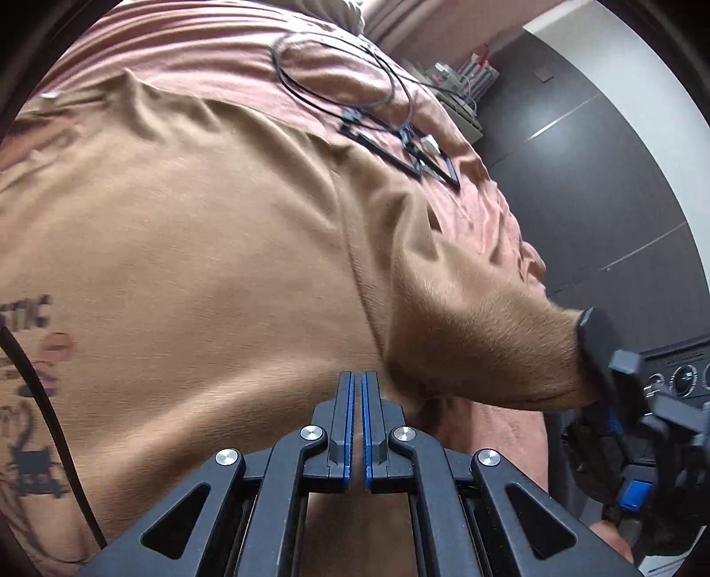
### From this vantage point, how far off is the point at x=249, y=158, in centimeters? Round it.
15

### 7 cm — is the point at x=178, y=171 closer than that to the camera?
No.

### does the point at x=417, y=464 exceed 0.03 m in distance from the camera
Yes.

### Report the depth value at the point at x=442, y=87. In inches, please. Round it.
33

